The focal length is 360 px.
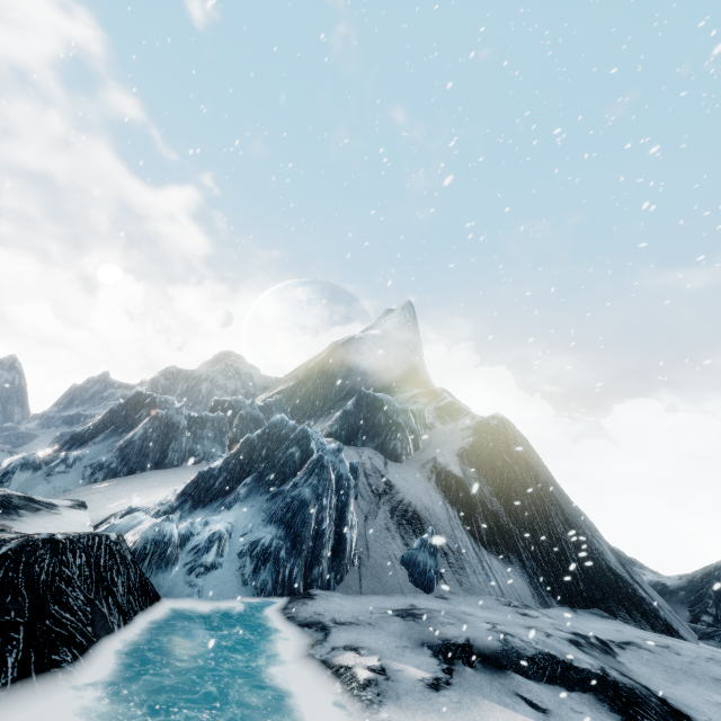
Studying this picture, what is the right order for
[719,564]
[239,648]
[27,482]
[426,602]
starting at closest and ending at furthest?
[239,648] → [426,602] → [27,482] → [719,564]

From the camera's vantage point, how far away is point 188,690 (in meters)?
5.38

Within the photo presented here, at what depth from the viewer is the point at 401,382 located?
37.7 metres

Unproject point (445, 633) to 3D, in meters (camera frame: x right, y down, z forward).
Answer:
(1.90, 6.10, 8.05)

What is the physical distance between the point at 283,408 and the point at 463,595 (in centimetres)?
2545

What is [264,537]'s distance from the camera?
1127cm

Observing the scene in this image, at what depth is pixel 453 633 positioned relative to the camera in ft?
26.5

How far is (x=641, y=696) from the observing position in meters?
6.78

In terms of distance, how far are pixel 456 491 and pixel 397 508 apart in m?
3.95

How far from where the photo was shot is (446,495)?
1864 cm

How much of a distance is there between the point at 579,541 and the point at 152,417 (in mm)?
25958

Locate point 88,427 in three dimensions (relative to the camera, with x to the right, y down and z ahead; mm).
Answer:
(-17252, 4250, 22859)

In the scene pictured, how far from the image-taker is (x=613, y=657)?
9.48m

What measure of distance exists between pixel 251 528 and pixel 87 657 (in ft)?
22.1

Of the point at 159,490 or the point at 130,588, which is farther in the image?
the point at 159,490

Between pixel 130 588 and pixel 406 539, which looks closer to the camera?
pixel 130 588

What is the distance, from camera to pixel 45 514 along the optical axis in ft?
43.2

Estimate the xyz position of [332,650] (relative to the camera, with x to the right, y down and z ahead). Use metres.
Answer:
(-0.53, 5.53, 6.87)

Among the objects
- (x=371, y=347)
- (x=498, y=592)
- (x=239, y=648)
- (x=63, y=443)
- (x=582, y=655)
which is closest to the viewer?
(x=239, y=648)

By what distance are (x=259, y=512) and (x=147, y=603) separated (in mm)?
5202

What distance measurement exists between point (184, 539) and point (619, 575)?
20.0 meters

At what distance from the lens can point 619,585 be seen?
17172 millimetres

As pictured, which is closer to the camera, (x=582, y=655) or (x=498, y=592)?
(x=582, y=655)
